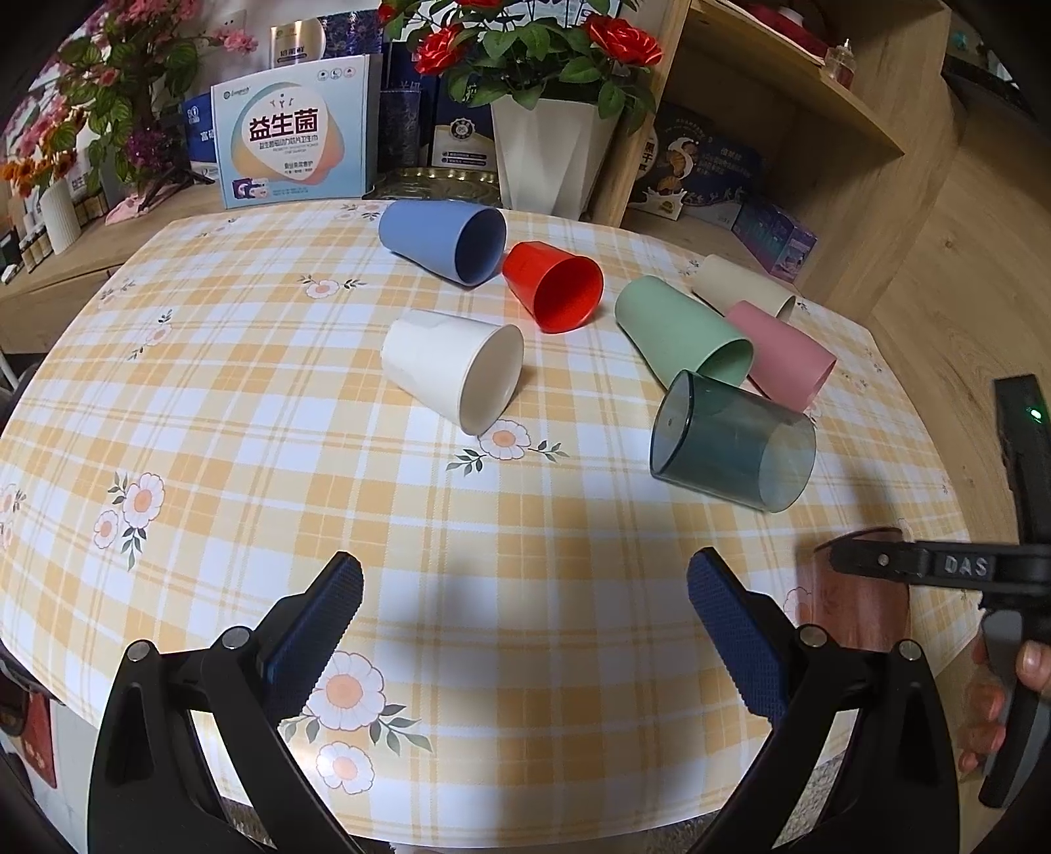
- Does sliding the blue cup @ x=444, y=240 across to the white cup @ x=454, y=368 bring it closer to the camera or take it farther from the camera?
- Closer
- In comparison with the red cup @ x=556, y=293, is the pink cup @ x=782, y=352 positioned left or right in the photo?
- Right
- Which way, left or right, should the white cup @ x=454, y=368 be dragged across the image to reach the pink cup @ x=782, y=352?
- Right
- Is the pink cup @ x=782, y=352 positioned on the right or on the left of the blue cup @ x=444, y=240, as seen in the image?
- Right
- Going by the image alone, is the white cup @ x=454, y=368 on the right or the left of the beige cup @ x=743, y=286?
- Left
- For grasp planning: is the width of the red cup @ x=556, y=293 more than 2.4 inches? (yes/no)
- Yes
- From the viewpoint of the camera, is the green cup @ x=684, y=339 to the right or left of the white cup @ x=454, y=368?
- Right
